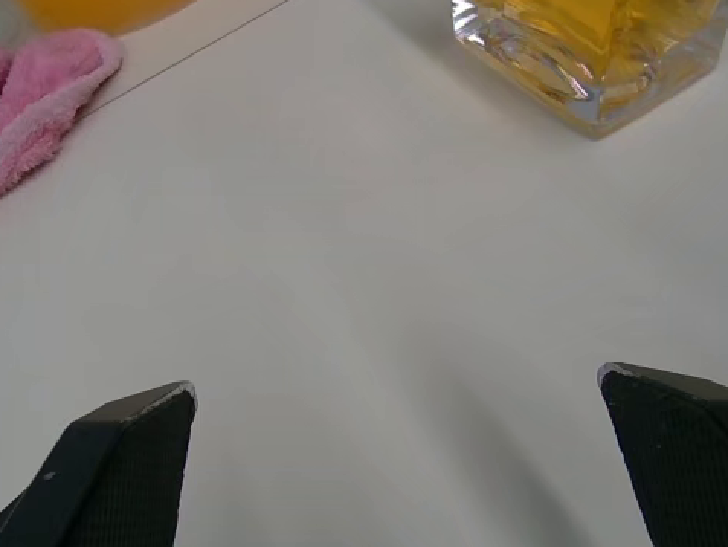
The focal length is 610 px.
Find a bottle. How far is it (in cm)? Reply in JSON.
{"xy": [603, 43], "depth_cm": 18.5}
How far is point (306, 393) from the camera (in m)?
0.18
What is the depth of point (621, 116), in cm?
20.6
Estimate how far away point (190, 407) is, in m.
0.10
